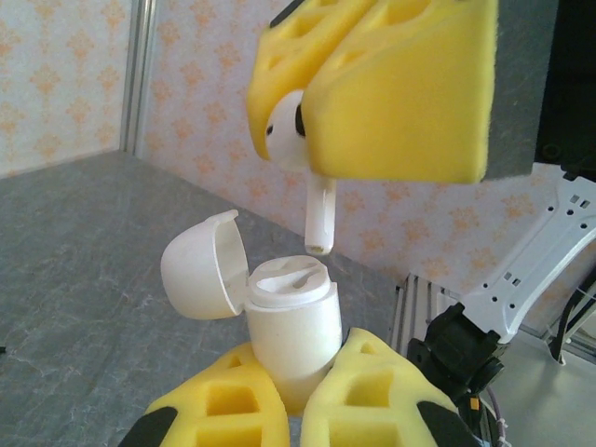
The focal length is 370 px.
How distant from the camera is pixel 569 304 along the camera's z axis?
2.147ft

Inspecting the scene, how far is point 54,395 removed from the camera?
1.176 feet

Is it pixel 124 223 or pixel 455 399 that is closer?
pixel 455 399

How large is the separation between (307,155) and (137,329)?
17.97 inches

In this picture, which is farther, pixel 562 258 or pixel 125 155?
pixel 125 155

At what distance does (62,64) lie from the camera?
661 mm

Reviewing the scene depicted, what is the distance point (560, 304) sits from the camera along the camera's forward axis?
26.77 inches

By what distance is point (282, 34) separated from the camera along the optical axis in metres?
0.09

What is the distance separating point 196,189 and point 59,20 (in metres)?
0.38

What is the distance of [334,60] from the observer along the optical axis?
0.07 meters

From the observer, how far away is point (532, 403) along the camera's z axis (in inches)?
22.26

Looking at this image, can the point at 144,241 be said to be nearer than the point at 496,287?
No

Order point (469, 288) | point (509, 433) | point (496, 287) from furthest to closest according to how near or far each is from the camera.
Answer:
point (469, 288)
point (509, 433)
point (496, 287)

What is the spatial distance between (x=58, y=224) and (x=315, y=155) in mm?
628

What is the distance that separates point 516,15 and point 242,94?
2.491 feet

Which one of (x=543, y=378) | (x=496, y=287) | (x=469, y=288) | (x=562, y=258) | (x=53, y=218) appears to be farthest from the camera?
(x=469, y=288)

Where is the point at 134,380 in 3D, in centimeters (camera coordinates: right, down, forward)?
(-17.4, 17.0, 39.7)

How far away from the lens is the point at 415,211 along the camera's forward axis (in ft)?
2.43

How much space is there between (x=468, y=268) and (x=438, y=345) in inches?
14.05

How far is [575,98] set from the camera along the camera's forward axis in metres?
0.10

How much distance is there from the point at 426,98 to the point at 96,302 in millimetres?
508

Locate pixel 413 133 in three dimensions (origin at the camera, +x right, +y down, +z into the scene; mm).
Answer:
(21, -16, 66)

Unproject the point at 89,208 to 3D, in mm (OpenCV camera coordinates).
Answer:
(-355, -28, 635)
